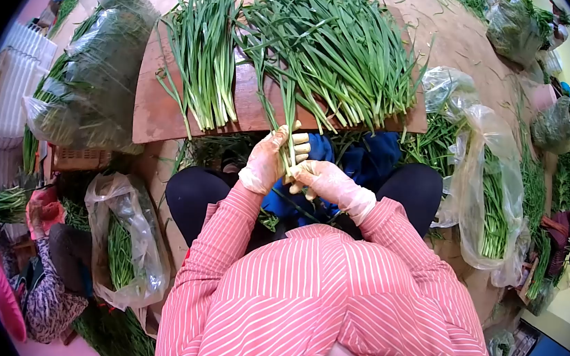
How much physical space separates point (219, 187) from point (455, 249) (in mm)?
1164

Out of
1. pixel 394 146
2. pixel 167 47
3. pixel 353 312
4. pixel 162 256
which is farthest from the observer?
pixel 162 256

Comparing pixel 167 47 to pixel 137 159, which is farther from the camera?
pixel 137 159

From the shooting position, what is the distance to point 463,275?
2.655ft

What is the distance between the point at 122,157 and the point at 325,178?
1006 mm

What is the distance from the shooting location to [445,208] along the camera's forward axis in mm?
618

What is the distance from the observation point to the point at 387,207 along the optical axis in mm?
328

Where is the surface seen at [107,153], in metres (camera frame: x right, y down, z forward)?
(-0.943, -0.141, 0.821)

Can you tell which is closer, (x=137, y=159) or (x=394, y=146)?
(x=394, y=146)

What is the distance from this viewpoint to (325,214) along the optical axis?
1.771 feet

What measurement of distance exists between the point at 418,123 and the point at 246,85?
434 mm

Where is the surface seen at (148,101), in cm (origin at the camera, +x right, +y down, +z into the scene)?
(-36.0, -20.2, 44.6)

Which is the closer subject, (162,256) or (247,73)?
(247,73)

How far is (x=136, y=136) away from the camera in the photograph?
0.448 metres

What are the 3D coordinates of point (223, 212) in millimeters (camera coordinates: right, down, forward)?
(-97, 54, 323)

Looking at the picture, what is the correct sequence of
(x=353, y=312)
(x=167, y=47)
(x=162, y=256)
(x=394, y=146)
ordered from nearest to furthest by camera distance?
(x=353, y=312), (x=167, y=47), (x=394, y=146), (x=162, y=256)

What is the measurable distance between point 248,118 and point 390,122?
0.336 metres

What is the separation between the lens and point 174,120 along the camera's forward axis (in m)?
0.446

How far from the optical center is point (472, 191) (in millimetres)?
547

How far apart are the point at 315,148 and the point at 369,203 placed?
19.4 cm

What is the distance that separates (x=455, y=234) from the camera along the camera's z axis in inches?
31.21

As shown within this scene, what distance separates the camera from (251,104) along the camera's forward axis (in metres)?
0.448

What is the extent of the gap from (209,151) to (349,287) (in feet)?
2.449
